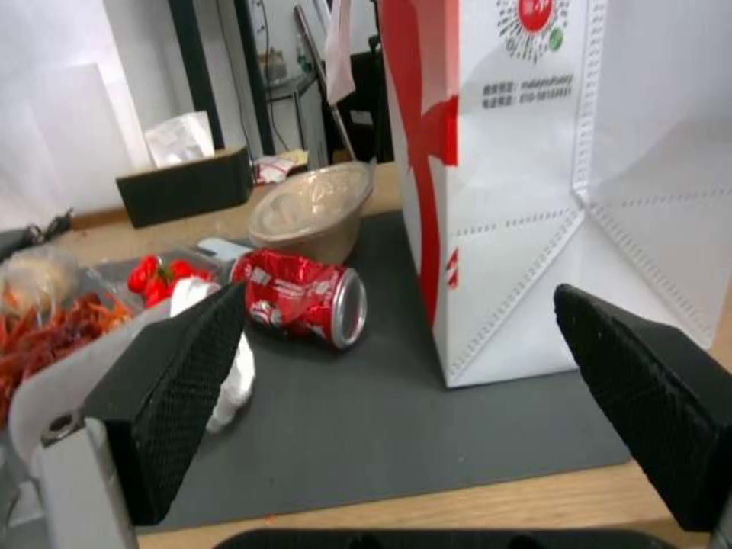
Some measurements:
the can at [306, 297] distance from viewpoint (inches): 13
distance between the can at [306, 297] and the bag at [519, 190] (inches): 8
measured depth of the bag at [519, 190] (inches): 9
